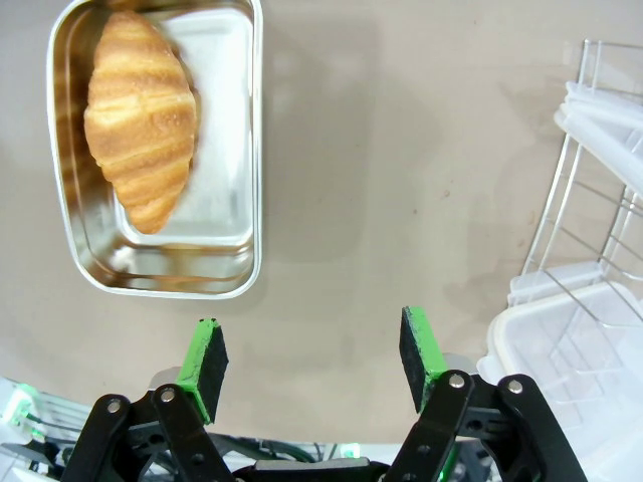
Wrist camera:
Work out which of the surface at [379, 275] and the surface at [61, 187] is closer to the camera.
The surface at [61, 187].
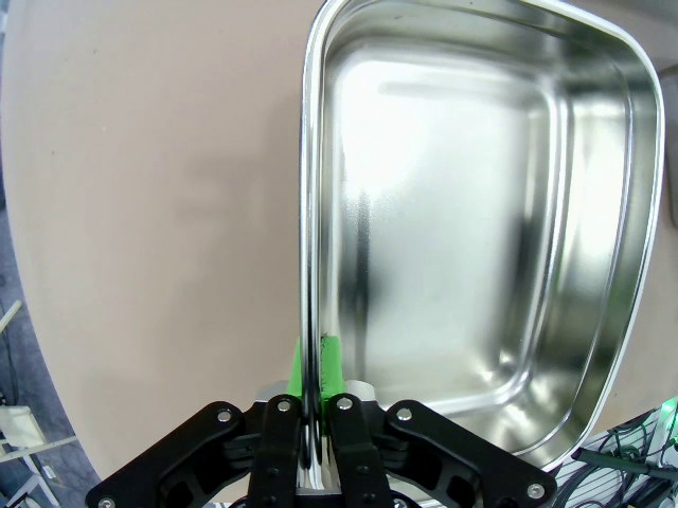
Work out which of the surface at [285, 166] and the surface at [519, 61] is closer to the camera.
The surface at [519, 61].
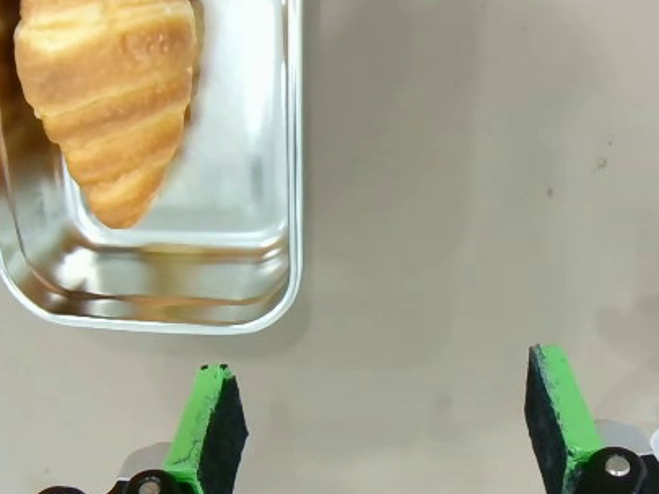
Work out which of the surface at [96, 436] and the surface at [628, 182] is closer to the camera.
The surface at [628, 182].
